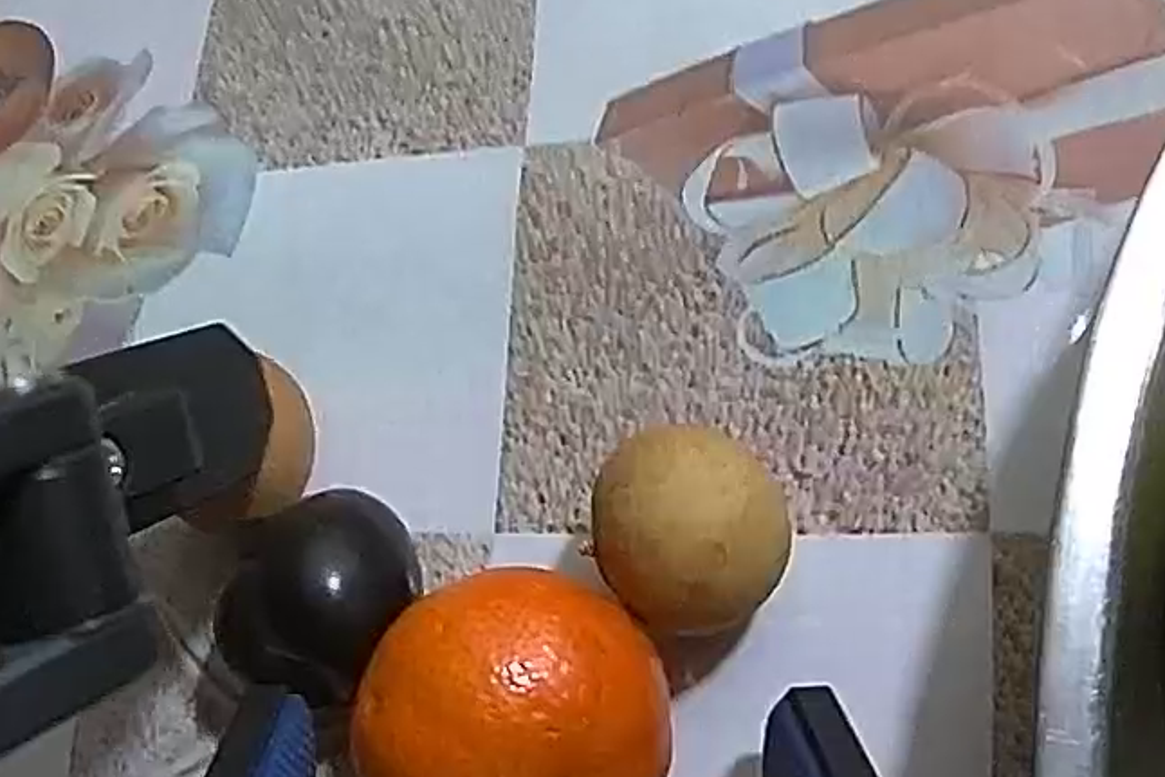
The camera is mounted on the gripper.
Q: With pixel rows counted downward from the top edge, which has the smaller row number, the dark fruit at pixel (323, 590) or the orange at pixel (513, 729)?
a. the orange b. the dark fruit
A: b. the dark fruit
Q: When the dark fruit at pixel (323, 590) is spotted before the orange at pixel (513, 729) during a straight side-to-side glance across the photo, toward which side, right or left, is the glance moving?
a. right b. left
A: a. right
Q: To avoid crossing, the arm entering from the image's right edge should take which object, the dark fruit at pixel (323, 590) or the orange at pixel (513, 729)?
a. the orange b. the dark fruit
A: a. the orange
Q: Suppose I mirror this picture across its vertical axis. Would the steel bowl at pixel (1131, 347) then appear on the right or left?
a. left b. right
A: a. left
